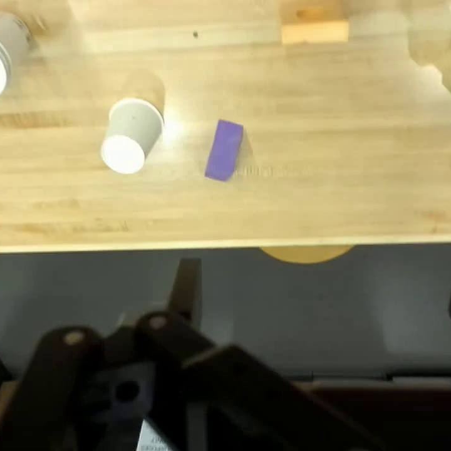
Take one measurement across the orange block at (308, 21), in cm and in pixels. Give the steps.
True size ≈ 7.4 cm
Edges: (281, 23), (348, 19)
Size in the image = √((348 − 281)² + (23 − 19)²) = 67 px
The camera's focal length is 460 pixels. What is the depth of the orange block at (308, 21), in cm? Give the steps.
Distance = focal length × true size / size in the image = 460 × 7.4 / 67 = 50.8 cm
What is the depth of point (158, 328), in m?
0.111
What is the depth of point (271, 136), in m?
0.695
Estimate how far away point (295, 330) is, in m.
2.525
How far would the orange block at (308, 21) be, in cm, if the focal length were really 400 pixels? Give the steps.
Distance = focal length × true size / size in the image = 400 × 7.4 / 67 = 44.2 cm
